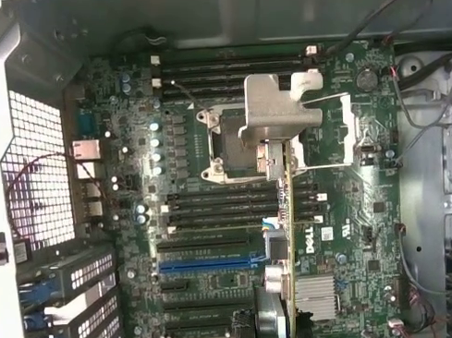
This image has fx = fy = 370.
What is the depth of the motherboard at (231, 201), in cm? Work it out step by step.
Real span ≈ 28.9 cm
Edge pixels: (104, 208), (398, 193)
Span in the image = √((398 − 104)² + (208 − 193)²) = 294 px
Depth = focal length × real span / span in the image = 370 × 28.9 / 294 = 36.4 cm
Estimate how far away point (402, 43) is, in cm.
36.1
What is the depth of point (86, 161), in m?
0.324
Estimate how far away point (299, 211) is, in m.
0.357
